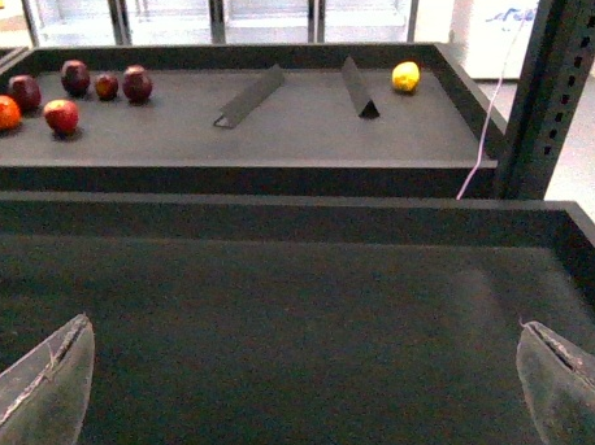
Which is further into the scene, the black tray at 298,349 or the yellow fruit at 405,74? the yellow fruit
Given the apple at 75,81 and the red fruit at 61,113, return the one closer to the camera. the red fruit
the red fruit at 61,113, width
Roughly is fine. 7 cm
